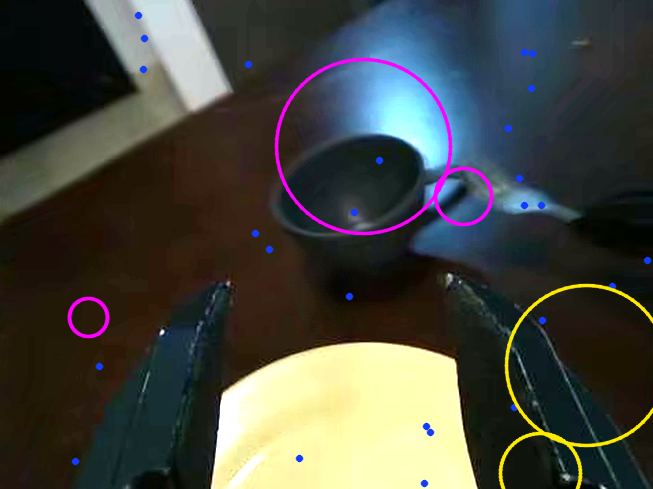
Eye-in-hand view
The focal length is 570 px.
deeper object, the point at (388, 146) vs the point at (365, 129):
the point at (365, 129)
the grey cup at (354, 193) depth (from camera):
0.372 m
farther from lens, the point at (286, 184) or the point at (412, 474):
the point at (286, 184)
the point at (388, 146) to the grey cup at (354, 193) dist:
0.039 m
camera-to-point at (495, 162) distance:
0.401 m
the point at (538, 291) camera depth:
0.323 m
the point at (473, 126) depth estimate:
0.437 m
